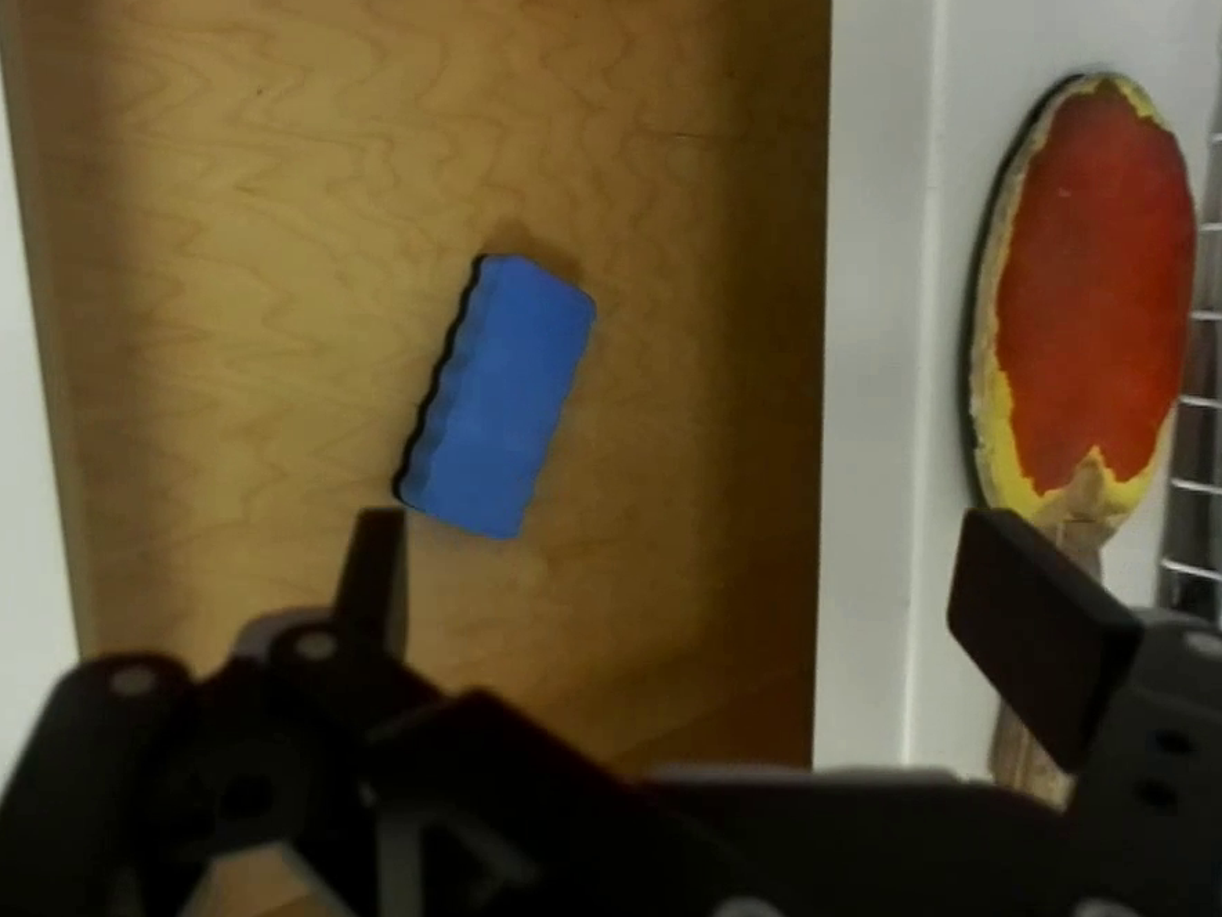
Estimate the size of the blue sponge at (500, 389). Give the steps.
Physical span ≈ 10.6 cm
Edge pixels: (451, 522), (545, 271)
Span in pixels = √((545 - 451)² + (522 - 271)²) = 268 px
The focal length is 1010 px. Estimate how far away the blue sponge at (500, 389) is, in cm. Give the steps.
Distance = focal length × physical span / span in pixels = 1010 × 10.6 / 268 = 39.9 cm
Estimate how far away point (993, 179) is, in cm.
32.3
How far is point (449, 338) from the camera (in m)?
0.409
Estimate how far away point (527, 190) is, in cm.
42.0
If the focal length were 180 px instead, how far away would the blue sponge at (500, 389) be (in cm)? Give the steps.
Distance = focal length × physical span / span in pixels = 180 × 10.6 / 268 = 7.1 cm
